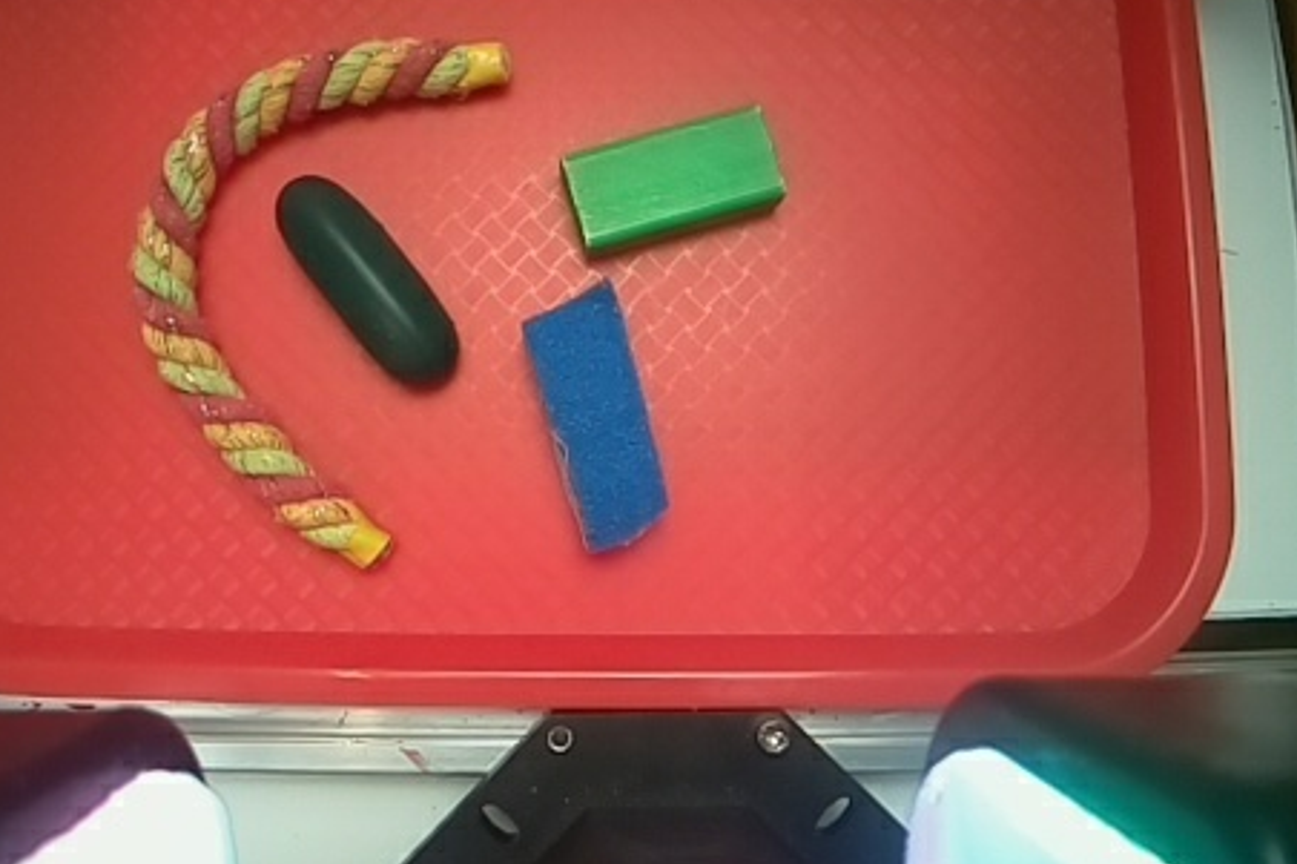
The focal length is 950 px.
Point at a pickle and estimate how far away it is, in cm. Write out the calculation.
Position in the image: (365, 282)
Opposite edges: (291, 181), (443, 380)
Span in the image = √((443 - 291)² + (380 - 181)²) = 250 px
Real span ≈ 7.3 cm
Depth = focal length · real span / span in the image = 950 · 7.3 / 250 = 27.7 cm
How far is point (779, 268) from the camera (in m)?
0.285
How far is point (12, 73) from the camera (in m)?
0.296
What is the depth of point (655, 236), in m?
0.279
